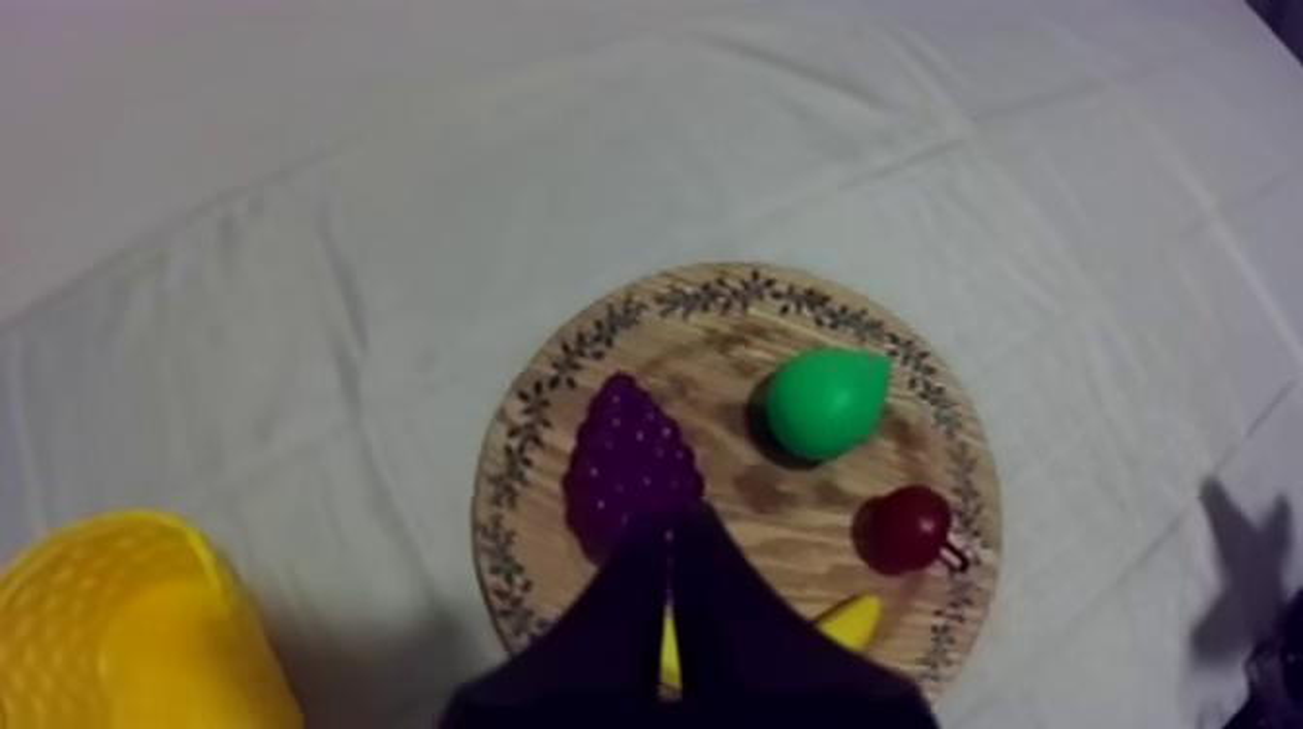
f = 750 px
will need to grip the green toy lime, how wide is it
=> about 6.8 centimetres
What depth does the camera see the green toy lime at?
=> about 41.2 centimetres
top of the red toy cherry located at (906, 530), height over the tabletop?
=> about 4.6 centimetres
